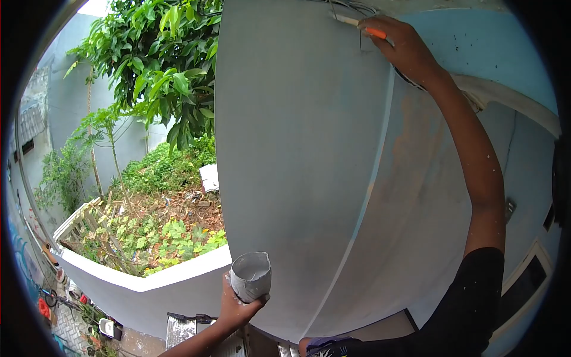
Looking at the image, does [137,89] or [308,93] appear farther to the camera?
[137,89]

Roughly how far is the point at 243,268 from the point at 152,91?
3.723 feet

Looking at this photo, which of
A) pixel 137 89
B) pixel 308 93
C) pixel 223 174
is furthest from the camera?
pixel 137 89

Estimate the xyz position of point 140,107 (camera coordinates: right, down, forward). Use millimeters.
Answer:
(-2339, -1176, 2048)

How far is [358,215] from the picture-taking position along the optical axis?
1.826 feet

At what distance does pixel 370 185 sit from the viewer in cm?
49.6

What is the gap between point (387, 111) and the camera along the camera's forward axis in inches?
15.67

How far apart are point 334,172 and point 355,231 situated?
254 millimetres

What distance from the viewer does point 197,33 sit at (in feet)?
3.414

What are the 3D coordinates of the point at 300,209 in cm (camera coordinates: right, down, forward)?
(3.6, 7.9, 50.8)

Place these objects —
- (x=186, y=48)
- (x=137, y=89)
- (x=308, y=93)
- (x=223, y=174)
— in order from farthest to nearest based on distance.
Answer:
(x=186, y=48) > (x=137, y=89) > (x=223, y=174) > (x=308, y=93)

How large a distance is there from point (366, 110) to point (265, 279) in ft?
1.436

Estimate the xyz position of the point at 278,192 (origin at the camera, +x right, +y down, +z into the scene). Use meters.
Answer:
(-0.021, 0.030, 0.469)

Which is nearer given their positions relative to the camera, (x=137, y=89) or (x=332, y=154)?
(x=332, y=154)

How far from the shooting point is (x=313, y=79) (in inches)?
13.51

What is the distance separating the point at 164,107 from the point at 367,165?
126.7 centimetres

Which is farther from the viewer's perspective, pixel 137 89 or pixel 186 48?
pixel 186 48

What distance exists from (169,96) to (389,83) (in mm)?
1311

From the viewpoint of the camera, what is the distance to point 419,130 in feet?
1.413

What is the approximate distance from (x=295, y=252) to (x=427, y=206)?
57.4 centimetres

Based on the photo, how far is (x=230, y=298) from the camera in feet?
1.038

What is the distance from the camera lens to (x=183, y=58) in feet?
3.839

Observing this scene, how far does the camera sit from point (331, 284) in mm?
765
